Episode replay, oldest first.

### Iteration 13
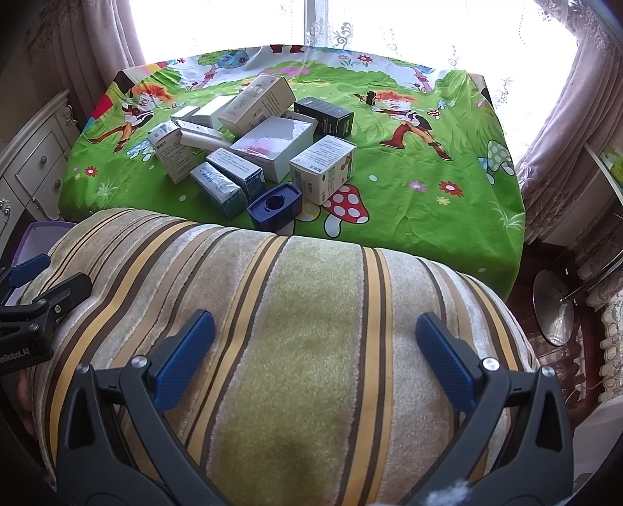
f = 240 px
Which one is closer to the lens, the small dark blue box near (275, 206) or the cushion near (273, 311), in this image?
That's the cushion.

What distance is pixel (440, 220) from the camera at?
Estimated at 24.0cm.

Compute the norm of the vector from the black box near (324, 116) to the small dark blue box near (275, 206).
I'd say 16.5cm.

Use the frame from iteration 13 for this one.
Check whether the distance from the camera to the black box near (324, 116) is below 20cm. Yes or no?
no


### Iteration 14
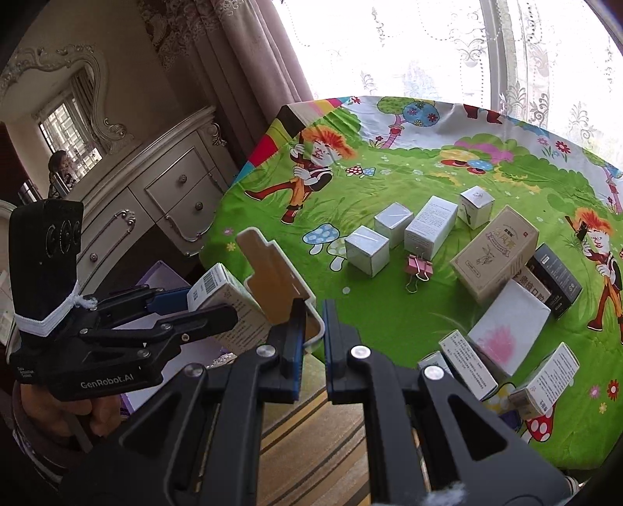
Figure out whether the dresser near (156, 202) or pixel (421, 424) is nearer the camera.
Pixel (421, 424) is nearer.

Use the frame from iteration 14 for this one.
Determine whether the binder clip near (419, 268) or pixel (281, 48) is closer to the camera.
The nearer one is the binder clip near (419, 268).

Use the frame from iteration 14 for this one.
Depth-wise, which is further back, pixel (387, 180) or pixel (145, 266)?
Pixel (145, 266) is the more distant one.


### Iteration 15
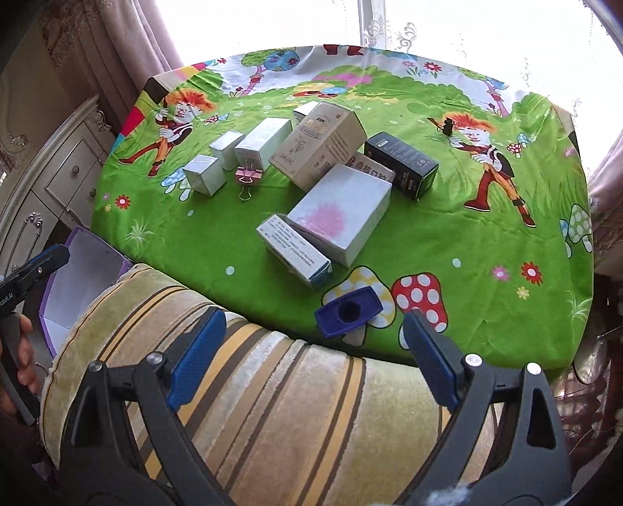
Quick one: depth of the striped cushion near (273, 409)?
The striped cushion near (273, 409) sits about 11.4cm away.

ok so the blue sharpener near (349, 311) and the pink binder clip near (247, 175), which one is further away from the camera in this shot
Farther: the pink binder clip

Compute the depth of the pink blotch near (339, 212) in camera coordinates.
The depth is 21.3cm.


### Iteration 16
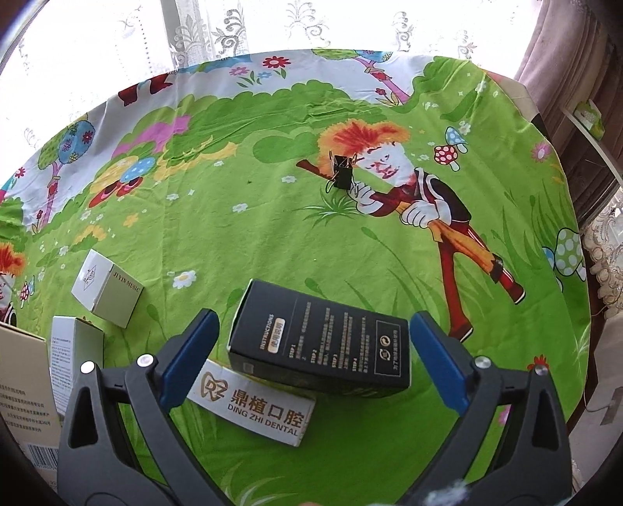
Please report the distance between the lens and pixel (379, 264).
Close to 17.1cm.

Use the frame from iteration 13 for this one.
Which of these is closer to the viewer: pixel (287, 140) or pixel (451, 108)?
Pixel (287, 140) sits closer.

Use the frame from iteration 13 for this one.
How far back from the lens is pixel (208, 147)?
Roughly 25.4cm.

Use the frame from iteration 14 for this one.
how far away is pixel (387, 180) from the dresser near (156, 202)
Straight line: 62.3cm.

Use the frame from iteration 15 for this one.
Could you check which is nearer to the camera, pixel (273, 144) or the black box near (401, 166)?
That's the black box near (401, 166).

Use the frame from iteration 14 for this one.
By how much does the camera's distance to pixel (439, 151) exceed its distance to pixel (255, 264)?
Around 31.9cm deeper.

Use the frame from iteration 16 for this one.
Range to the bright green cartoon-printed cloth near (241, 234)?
It's roughly 18.2cm from the lens.

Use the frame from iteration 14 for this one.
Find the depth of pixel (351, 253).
About 29.2cm from the camera.

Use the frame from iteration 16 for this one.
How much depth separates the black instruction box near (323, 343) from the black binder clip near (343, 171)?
The gap is 9.3cm.

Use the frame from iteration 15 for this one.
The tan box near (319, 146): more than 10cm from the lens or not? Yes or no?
yes

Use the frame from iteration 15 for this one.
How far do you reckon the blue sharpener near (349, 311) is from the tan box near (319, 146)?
They're about 15.5cm apart.

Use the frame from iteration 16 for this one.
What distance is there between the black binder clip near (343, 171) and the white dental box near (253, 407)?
roughly 18.3cm

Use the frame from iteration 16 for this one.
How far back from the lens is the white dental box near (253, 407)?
About 10.4cm.

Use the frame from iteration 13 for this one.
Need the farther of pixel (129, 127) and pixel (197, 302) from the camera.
My answer is pixel (129, 127).

